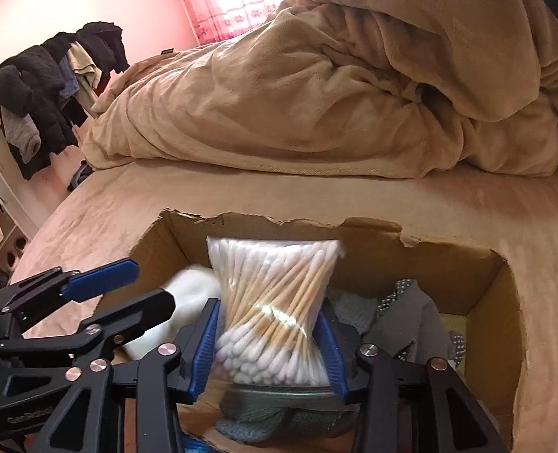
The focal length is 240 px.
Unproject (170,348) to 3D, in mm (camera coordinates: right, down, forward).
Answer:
(-39, 44, 74)

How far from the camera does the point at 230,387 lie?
0.301 feet

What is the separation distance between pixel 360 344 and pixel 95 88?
1.85 meters

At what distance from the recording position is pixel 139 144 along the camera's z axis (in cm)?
42.3

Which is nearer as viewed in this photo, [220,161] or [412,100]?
[412,100]

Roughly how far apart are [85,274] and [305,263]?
5.49 inches

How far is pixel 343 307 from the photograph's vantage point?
0.422 feet

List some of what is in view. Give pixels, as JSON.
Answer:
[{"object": "open cardboard box", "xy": [479, 297]}]

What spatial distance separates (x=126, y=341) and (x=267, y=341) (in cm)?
6.8

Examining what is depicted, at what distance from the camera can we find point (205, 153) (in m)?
0.35

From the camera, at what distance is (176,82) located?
1.149 feet

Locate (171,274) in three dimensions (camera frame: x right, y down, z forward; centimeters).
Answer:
(-9.5, 4.1, 19.6)

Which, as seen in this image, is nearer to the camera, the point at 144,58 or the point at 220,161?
the point at 220,161

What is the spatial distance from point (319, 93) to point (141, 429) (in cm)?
29.9

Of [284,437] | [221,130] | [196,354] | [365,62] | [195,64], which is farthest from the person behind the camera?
[195,64]

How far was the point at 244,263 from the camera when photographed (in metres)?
0.12

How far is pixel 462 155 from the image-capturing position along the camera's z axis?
238 mm

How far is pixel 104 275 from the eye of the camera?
0.13 meters
